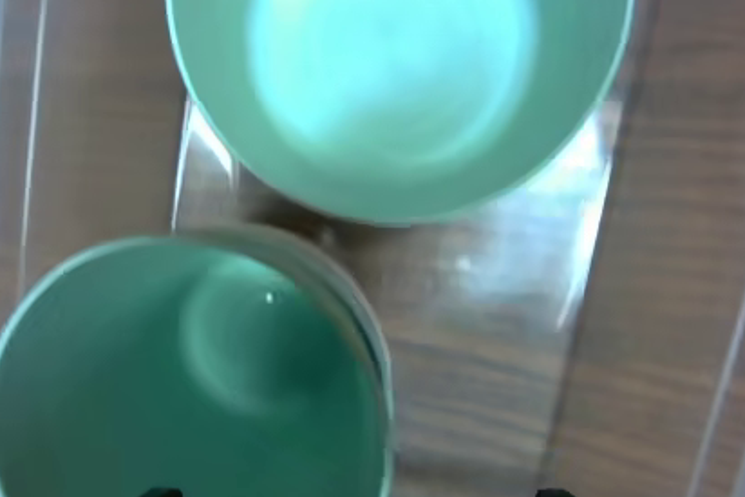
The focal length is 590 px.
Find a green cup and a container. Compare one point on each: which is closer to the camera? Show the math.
Green cup: pixel (395, 96), depth ≈ 20.0 cm
Container: pixel (599, 309), depth ≈ 22.3 cm
Compare the depths: 20.0 < 22.3
Answer: green cup
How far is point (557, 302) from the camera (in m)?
0.223
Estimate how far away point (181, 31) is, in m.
0.154
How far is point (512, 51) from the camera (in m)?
0.194
